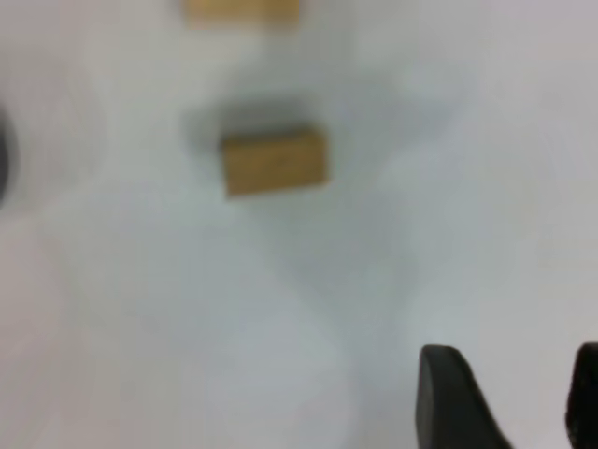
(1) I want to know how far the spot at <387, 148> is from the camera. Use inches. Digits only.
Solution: 14.4
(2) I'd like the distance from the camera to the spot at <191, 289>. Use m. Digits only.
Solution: 0.382
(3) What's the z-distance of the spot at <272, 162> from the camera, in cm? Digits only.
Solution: 33.3
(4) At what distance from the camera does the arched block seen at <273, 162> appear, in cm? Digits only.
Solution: 33.3
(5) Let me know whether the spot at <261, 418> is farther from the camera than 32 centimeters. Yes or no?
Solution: yes
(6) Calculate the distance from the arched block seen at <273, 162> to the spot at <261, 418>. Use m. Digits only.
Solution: 0.202
